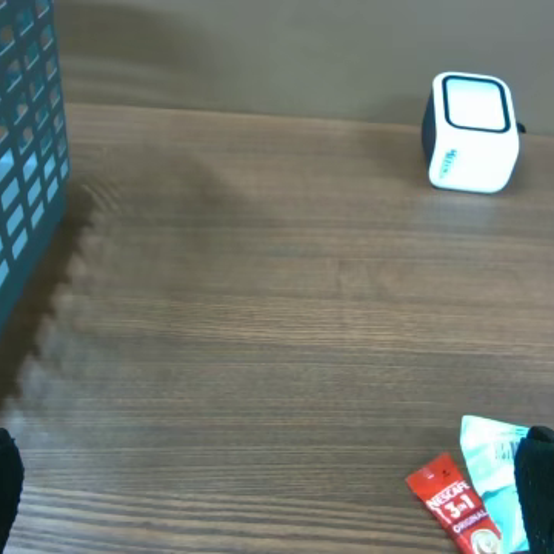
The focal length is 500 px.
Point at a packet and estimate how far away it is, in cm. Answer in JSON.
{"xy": [451, 500], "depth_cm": 30.0}
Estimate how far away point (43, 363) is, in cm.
35.8
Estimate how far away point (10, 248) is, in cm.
35.3
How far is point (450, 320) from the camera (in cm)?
41.7
